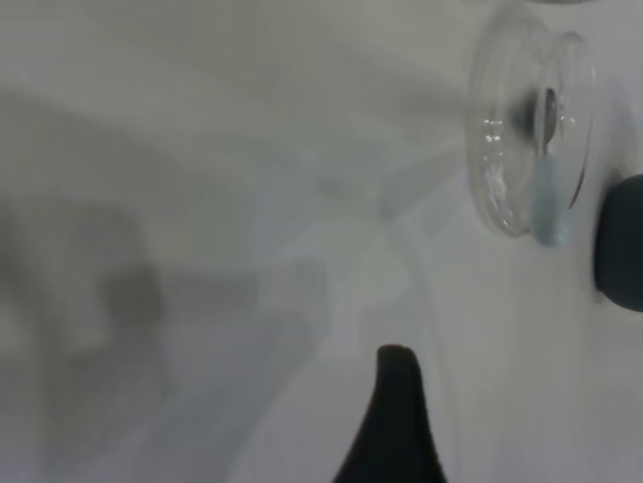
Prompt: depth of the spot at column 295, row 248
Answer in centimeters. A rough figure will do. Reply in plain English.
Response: Approximately 16 cm.

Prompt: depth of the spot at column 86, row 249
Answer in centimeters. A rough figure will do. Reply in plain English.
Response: Approximately 12 cm.

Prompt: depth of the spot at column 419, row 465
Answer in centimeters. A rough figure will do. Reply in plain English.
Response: Approximately 9 cm.

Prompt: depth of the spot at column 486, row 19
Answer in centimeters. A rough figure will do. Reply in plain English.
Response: Approximately 24 cm.

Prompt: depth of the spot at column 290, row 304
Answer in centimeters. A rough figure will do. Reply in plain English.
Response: Approximately 16 cm.

